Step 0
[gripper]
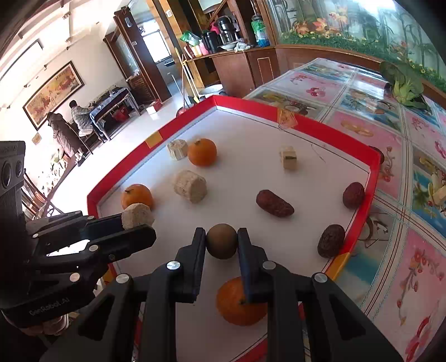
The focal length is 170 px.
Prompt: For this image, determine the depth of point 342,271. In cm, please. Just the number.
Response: 9.4

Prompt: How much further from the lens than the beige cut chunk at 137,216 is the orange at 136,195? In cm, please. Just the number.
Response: 4.0

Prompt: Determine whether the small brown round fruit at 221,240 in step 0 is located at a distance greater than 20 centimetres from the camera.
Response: nope

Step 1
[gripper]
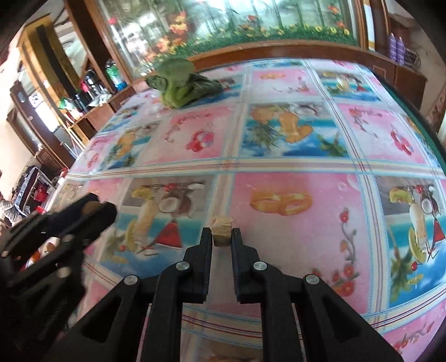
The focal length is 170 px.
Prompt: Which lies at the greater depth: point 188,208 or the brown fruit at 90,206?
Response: point 188,208

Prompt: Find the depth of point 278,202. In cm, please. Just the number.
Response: 13.8

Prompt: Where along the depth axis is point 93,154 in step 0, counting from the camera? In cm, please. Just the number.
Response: 263.8

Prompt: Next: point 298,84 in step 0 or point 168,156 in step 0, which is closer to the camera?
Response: point 168,156 in step 0

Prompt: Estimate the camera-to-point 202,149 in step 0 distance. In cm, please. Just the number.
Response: 17.3

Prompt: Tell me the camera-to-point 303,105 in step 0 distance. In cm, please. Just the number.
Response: 23.7

